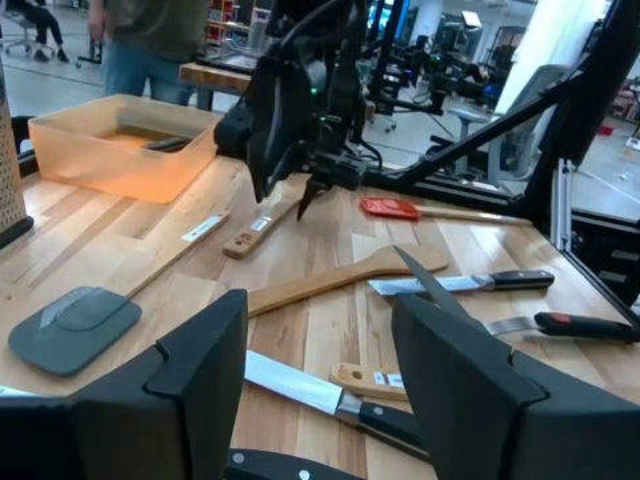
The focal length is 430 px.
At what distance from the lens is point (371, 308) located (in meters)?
0.42

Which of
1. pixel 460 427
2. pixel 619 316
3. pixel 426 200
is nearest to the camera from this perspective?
pixel 460 427

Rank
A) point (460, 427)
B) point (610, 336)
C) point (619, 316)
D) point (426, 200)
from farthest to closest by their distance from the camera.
1. point (426, 200)
2. point (619, 316)
3. point (610, 336)
4. point (460, 427)

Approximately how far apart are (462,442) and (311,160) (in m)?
0.45

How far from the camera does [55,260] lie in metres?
0.38

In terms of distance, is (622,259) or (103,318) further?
(622,259)

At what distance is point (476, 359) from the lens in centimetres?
7.3

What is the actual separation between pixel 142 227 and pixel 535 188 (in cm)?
64.5

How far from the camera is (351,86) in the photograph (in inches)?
26.14

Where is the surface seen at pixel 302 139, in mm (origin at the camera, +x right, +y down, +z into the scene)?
(-20, -107, 463)

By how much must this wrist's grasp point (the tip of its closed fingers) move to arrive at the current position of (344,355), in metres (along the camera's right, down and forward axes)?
(0.018, 0.074, 0.244)

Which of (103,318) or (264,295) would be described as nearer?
(103,318)

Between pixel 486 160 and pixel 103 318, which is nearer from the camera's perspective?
pixel 103 318

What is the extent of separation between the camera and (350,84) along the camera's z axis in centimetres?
66.3

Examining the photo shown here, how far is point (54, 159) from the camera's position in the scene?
50.5 centimetres

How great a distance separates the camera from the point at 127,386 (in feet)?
0.20

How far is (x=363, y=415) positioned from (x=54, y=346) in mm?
215

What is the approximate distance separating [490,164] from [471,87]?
1.24 m

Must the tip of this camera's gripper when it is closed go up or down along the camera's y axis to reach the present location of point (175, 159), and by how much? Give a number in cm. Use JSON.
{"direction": "up", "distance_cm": 11.8}

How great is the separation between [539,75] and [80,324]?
9.346 ft

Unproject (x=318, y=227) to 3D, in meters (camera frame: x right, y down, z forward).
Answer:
(-0.004, -0.016, 0.567)

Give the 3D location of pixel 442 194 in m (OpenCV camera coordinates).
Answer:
(0.214, -0.081, 0.786)

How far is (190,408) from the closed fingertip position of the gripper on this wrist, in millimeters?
55

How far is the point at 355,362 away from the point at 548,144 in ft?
1.91

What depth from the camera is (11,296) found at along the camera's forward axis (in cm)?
32.1

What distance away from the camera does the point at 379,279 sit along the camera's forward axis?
1.561 ft

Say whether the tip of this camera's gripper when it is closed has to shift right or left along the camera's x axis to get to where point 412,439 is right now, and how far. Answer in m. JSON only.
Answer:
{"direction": "right", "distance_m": 0.058}
